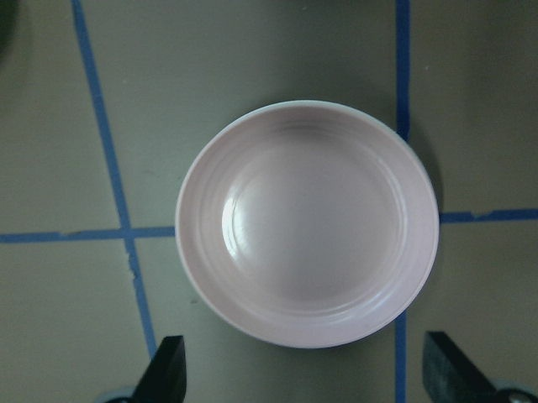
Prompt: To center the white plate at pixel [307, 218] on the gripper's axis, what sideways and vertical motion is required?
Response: right: 0.017 m / up: 0.025 m

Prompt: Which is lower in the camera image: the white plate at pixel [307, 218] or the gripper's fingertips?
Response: the gripper's fingertips

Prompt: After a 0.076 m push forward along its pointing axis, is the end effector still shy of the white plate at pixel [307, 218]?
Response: yes

